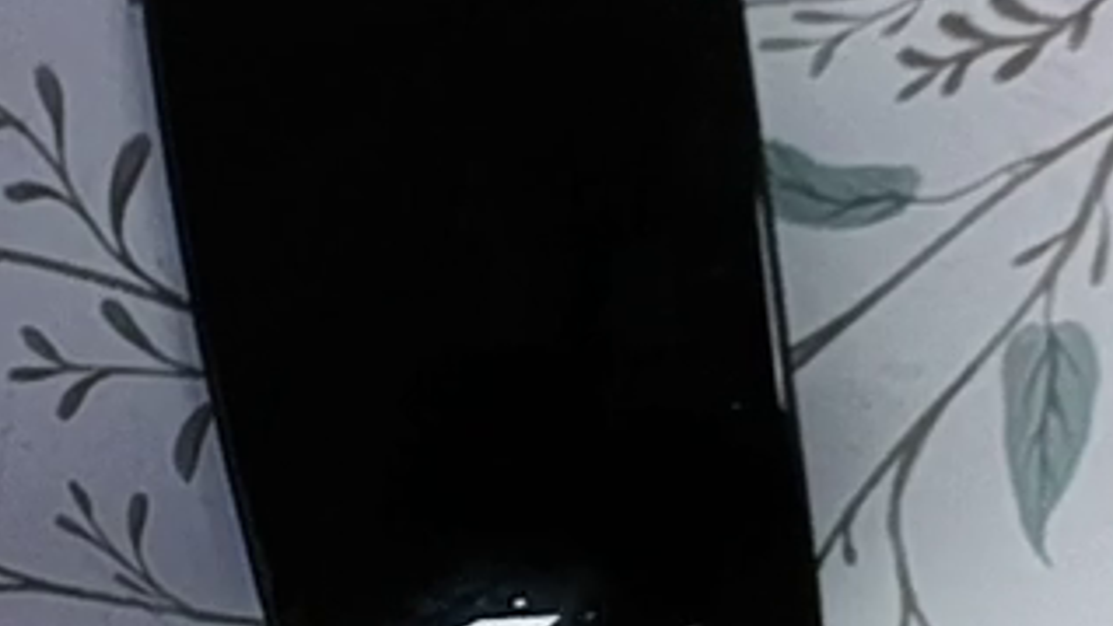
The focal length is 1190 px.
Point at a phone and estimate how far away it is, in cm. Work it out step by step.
Position in the image: (449, 47)
Opposite edges: (215, 396), (783, 313)
Apparent size = √((783 − 215)² + (396 − 313)²) = 574 px
True size ≈ 7.1 cm
Depth = focal length × true size / apparent size = 1190 × 7.1 / 574 = 14.7 cm
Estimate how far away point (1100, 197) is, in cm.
15.5
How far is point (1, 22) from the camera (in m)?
0.134
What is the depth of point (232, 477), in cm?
14.1
